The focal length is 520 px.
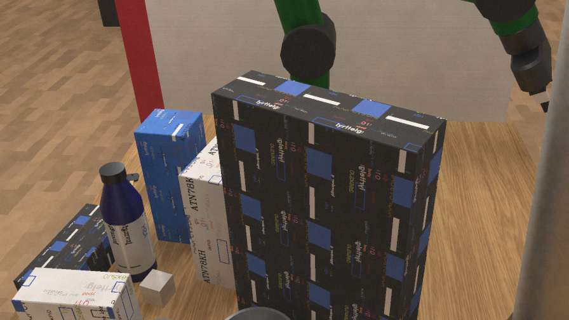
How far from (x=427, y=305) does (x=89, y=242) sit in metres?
0.442

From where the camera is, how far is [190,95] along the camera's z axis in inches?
45.88

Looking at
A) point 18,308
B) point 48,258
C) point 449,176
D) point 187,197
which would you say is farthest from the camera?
point 449,176

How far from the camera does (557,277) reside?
361mm

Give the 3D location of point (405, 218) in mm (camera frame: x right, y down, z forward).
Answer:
(93, 45, 400)

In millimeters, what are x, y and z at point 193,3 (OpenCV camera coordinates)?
(-183, -315, 1049)

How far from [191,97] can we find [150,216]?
1.399ft

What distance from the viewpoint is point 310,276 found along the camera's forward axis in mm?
504

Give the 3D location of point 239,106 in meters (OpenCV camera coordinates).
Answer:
(-0.038, -0.046, 0.448)

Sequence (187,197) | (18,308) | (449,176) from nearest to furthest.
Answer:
1. (18,308)
2. (187,197)
3. (449,176)

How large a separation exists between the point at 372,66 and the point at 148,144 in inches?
22.38

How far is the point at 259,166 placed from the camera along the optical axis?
47.0 centimetres

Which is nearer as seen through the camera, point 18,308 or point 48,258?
point 18,308

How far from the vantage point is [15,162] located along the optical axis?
2239 mm

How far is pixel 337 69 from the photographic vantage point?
3.569 ft

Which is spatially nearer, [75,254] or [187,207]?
[187,207]

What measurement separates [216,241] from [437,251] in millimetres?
307

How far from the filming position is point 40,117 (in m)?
2.578

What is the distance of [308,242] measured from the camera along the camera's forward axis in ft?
1.579

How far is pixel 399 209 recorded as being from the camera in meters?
0.399

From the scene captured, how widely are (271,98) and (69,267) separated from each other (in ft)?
1.241

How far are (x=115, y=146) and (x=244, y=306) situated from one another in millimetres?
1865
